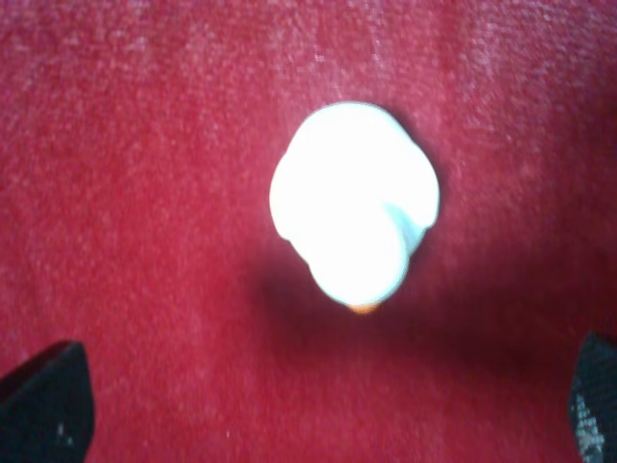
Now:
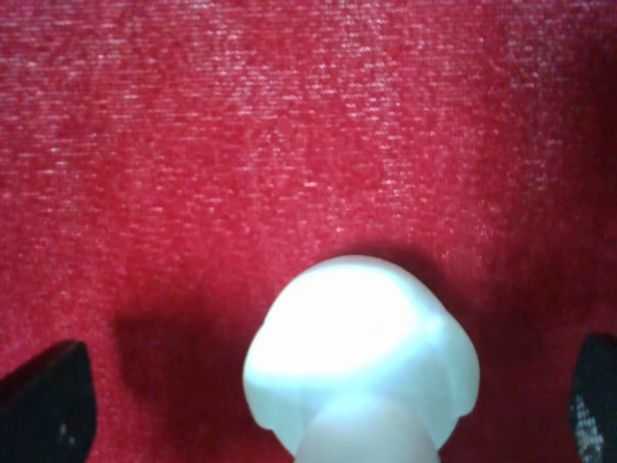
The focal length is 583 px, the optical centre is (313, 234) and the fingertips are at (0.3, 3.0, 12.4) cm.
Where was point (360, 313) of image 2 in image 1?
[354, 137]
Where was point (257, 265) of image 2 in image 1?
[279, 123]
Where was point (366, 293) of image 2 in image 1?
[359, 124]
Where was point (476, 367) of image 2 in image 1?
[438, 189]
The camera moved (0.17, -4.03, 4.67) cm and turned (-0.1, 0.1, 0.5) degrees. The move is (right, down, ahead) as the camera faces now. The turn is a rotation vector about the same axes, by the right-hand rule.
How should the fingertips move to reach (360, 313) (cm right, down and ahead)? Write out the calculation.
In image 1: (354, 137)
Lens distortion: small
Corrected for the turn = (354, 137) rotated by (0.1, -0.1, -0.5) degrees = (352, 136)
Parallax in y = 136 − 313 = -177 px
Pixels from centre = 136 − 234 = -98 px
Depth = (focal length × move down − pixels from centre × move ahead) / parallax = (583 × (-4.03) − (-98) × 4.67) / (-177) = (-2349.49 − (-457.66)) / (-177) = -1891.83 / (-177) = 10.7 cm
Right of the camera = (x − centre x) × depth / focal length = (360 − 313) × 10.7 / 583 = 0.9 cm
Down from the camera = (y − centre y) × depth / focal length = (313 − 234) × 10.7 / 583 = 1.4 cm
From the fingertips = (right, down, depth) − fingertips = (0.9, 1.4, 10.7) − (0.3, 3.0, 12.4) = (0.6, -1.6, -1.7) cm
Would closing now pinch that exact spot? no
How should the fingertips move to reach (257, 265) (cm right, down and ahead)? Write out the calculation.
In image 1: (279, 123)
Lens distortion: small
Corrected for the turn = (279, 123) rotated by (0.1, -0.1, -0.5) degrees = (277, 122)
Parallax in y = 122 − 265 = -143 px
Pixels from centre = 122 − 234 = -112 px
Depth = (focal length × move down − pixels from centre × move ahead) / parallax = (583 × (-4.03) − (-112) × 4.67) / (-143) = (-2349.49 − (-523.04)) / (-143) = -1826.45 / (-143) = 12.8 cm
Right of the camera = (x − centre x) × depth / focal length = (257 − 313) × 12.8 / 583 = -1.2 cm
Down from the camera = (y − centre y) × depth / focal length = (265 − 234) × 12.8 / 583 = 0.7 cm
From the fingertips = (right, down, depth) − fingertips = (-1.2, 0.7, 12.8) − (0.3, 3.0, 12.4) = (-1.5, -2.3, 0.4) cm
Would closing now pinch that exact spot? no
